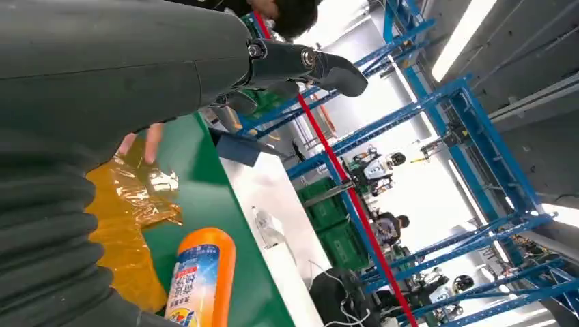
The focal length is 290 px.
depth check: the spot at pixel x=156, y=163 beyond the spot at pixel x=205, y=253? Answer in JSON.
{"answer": true}
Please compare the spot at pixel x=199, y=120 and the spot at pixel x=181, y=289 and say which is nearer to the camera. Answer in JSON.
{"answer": "spot at pixel x=181, y=289"}
